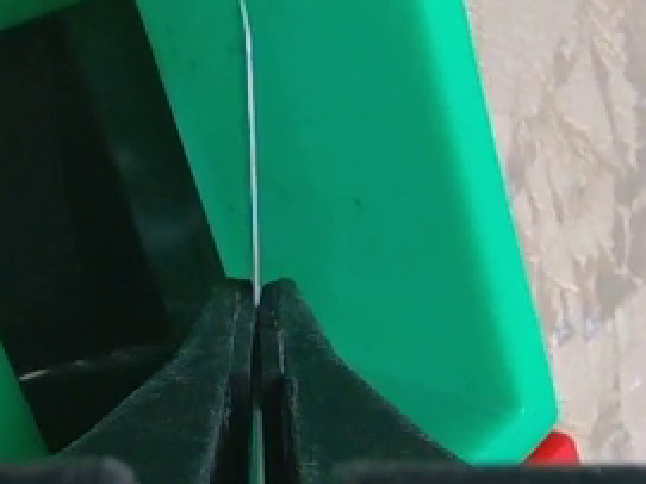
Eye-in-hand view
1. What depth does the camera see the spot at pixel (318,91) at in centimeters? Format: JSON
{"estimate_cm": 16.7}
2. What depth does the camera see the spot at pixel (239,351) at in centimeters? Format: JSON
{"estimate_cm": 11.0}
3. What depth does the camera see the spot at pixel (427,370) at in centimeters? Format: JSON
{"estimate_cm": 18.7}
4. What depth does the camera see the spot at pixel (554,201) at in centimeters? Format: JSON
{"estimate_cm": 30.7}
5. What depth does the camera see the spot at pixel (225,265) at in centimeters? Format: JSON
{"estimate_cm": 21.0}
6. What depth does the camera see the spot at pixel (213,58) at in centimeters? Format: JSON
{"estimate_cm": 18.0}
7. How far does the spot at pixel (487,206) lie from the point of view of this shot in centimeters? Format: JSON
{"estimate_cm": 16.3}
